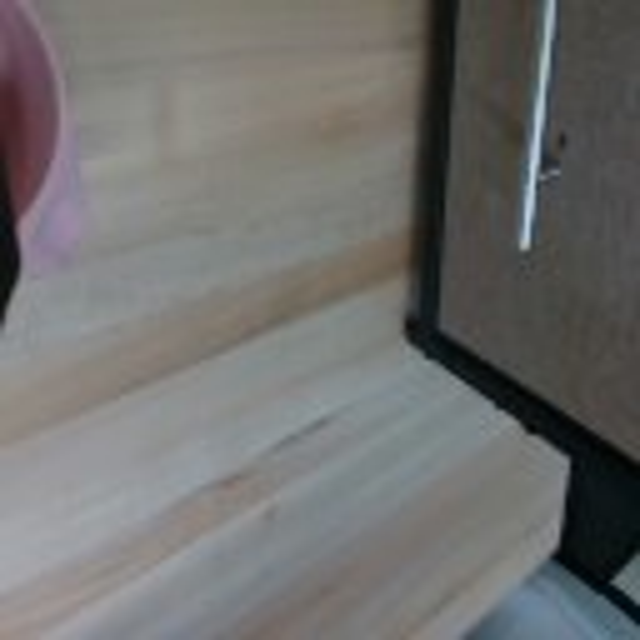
**Question:** is the camera less than 50 in away from the spot at pixel x=262, y=482
(Y/N)
**Answer:** Y

**Question:** Where in the image do you see the can, and how far from the camera (in inches)? Don't guess: give "can't see it" if it isn't shown.
**Answer:** can't see it

**Question:** Where in the image can you see a thin silver bar? Don't guess: give "can't see it" if it isn't shown.
**Answer:** x=537, y=127

